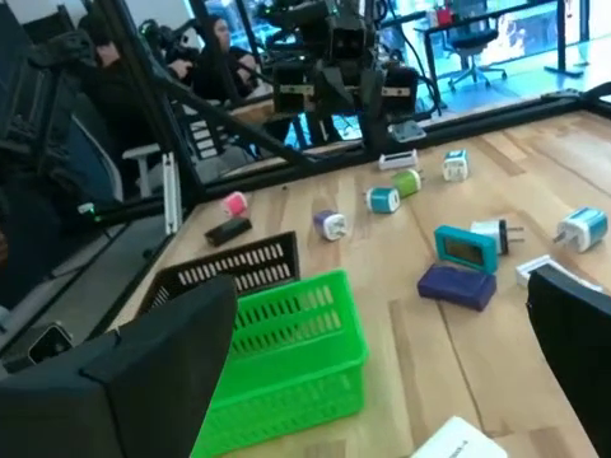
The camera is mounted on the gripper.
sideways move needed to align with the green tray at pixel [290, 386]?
Left 0.049 metres.
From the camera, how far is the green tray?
0.265 metres.
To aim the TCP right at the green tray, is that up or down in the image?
Down.
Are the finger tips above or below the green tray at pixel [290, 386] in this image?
Above.
